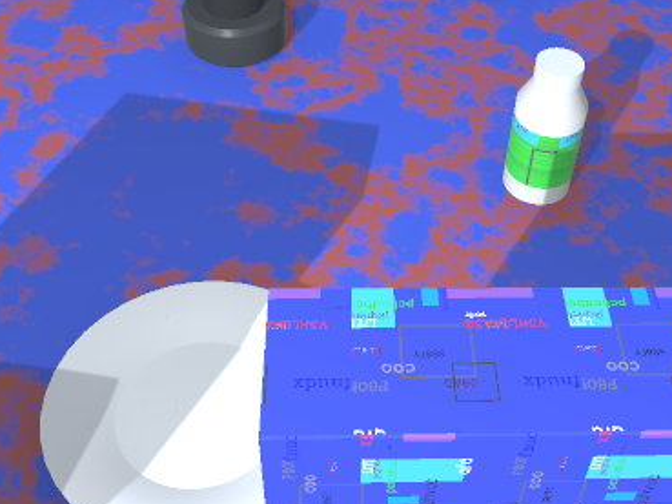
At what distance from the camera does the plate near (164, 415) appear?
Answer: 53.0 cm
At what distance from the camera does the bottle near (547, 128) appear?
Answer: 59.1 cm
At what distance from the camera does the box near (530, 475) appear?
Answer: 29.9 cm
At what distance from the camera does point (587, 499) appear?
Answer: 31.1 cm
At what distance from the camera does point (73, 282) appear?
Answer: 59.7 cm
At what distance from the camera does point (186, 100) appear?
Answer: 71.1 cm
